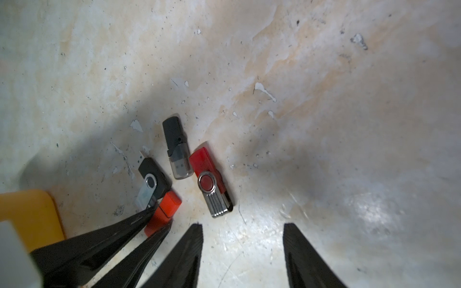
How far laterally do the gripper fingers have to travel to be aligned with the red drive seen at (x=212, y=186)? (Unit: inches) Number only. Positive means right.
Answer:
-0.9
Tell me the along-axis distance from the gripper's tips to the red drive seen at (x=212, y=186). (Unit: inches) Number only.
Answer:
1.6
